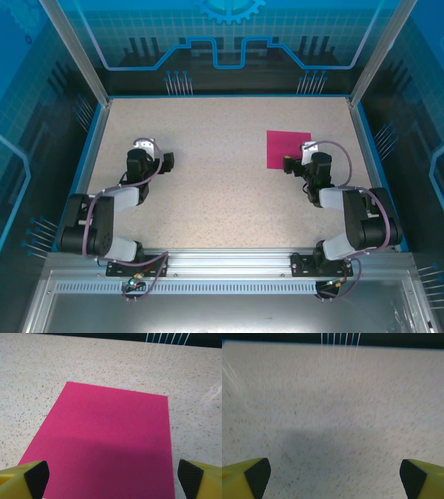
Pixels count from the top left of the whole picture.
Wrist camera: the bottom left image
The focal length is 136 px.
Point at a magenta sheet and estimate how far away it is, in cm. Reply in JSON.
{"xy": [111, 436], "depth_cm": 19.3}
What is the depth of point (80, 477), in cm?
15.9
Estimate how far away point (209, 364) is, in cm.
31.7
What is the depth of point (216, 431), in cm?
20.3
